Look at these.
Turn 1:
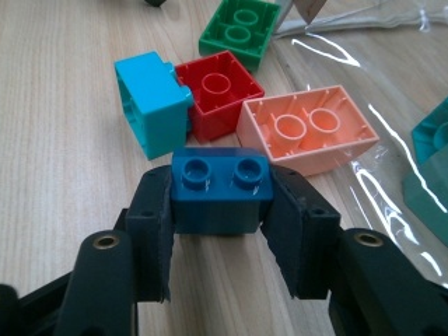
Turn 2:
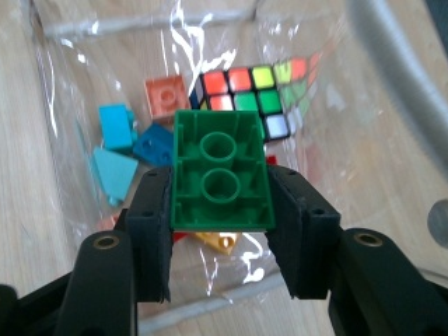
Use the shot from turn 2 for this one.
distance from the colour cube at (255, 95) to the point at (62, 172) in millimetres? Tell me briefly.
roughly 154 millimetres

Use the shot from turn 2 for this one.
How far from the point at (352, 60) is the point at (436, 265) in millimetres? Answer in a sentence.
It's about 217 millimetres.

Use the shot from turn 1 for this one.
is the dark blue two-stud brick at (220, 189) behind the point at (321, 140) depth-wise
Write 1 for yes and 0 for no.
0

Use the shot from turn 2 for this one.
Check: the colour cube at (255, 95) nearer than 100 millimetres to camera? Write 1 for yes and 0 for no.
0

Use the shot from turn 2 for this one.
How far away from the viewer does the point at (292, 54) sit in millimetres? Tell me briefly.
About 305 millimetres.

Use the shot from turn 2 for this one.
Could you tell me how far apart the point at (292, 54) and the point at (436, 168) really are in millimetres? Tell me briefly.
192 millimetres

